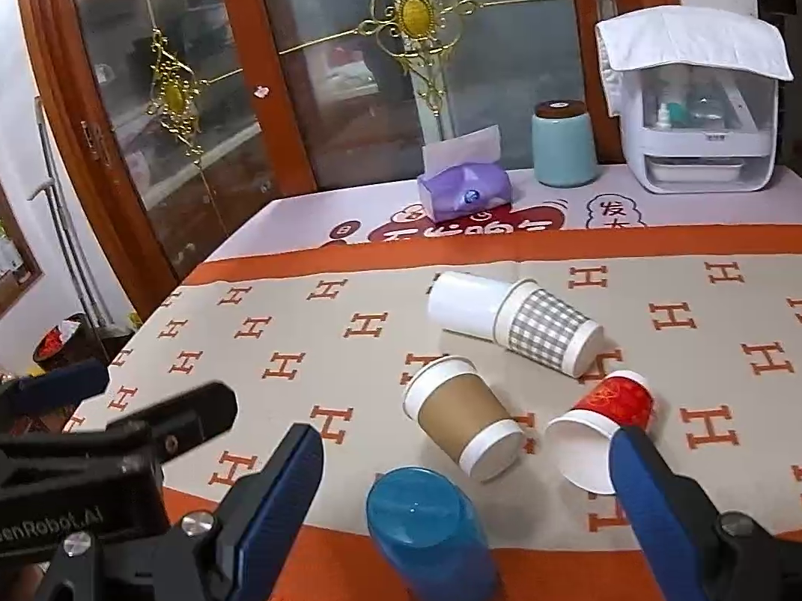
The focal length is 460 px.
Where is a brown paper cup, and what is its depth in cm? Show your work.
Pixel: (465, 418)
Endpoints: (422, 368), (505, 472)
Apparent size = √((505 − 422)² + (472 − 368)²) = 133 px
True size ≈ 10.3 cm
Depth = focal length × true size ÷ apparent size = 460 × 10.3 ÷ 133 = 35.6 cm
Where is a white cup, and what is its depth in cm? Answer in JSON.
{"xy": [465, 301], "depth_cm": 45.3}
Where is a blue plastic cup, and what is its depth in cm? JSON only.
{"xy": [431, 541], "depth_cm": 20.9}
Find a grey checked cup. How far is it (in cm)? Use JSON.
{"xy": [547, 324], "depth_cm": 39.4}
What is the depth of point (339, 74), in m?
0.820
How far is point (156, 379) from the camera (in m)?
0.513
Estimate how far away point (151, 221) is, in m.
1.196
